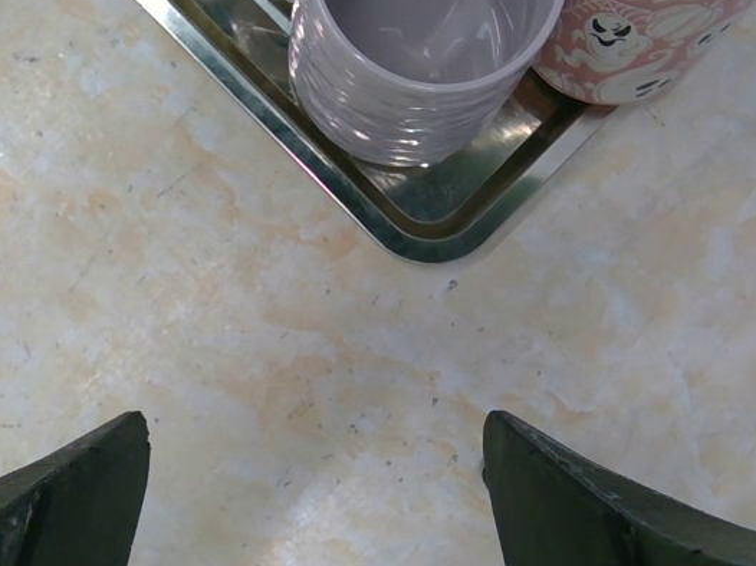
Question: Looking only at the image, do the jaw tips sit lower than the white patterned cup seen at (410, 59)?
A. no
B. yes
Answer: B

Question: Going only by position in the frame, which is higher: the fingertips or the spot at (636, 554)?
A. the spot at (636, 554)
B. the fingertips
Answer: B

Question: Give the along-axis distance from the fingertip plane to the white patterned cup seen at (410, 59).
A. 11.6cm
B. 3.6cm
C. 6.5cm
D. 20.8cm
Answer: D

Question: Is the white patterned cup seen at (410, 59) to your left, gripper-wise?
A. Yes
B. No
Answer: B

